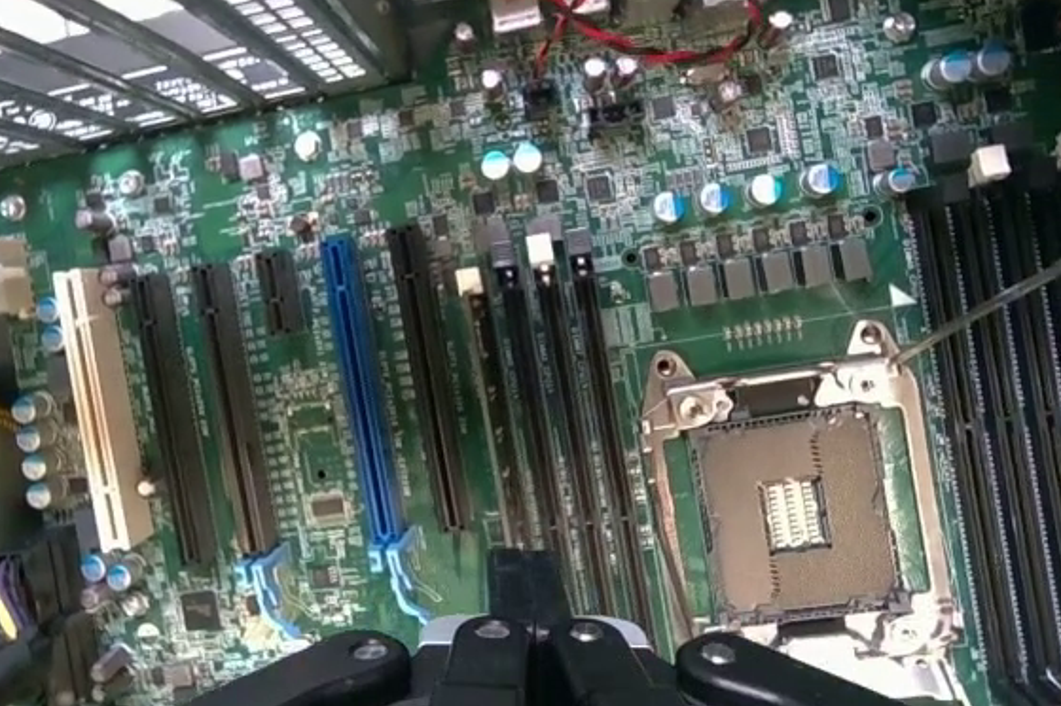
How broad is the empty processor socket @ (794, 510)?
49 millimetres, roughly.
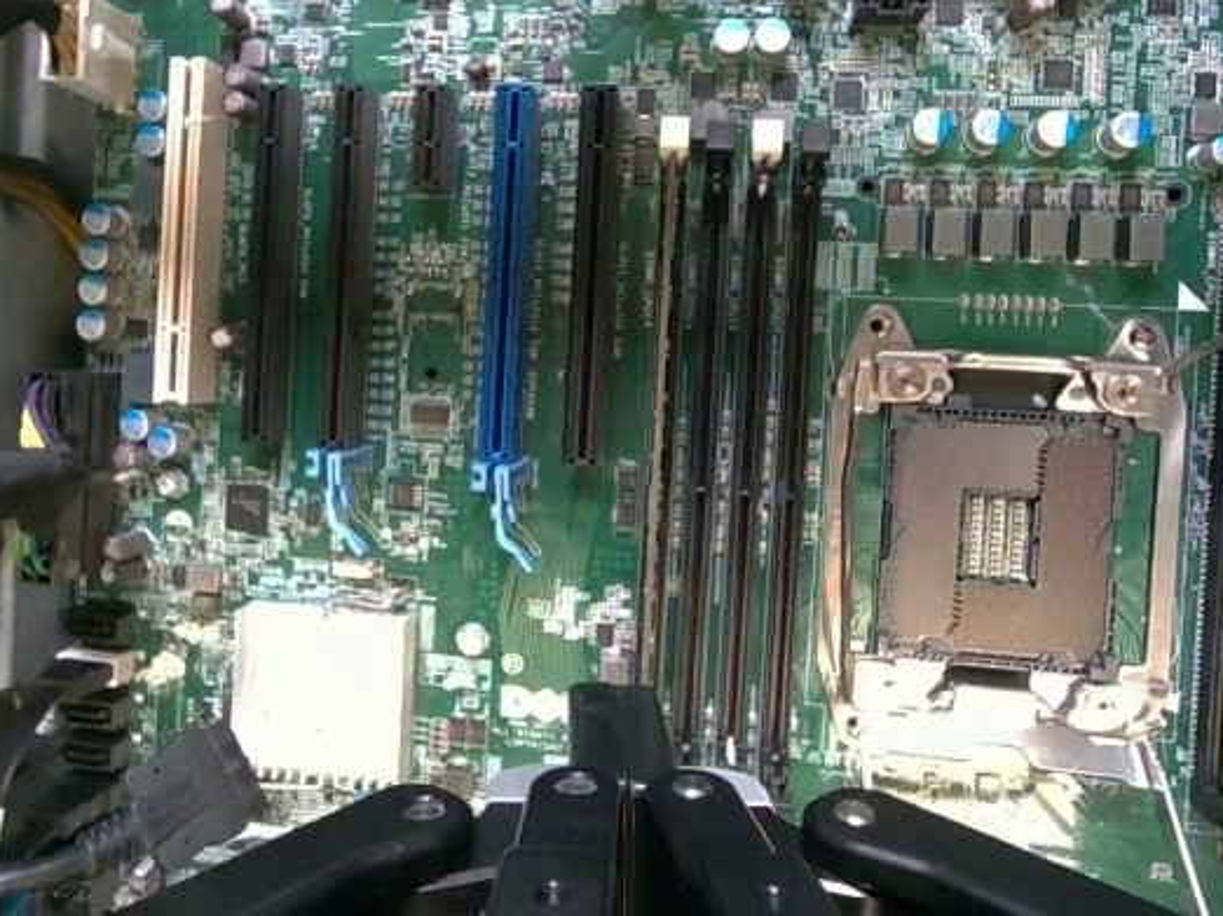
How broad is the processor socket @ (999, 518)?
78 millimetres, roughly.
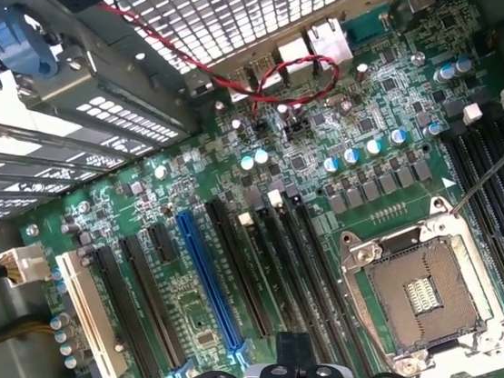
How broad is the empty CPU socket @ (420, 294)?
50 millimetres, roughly.
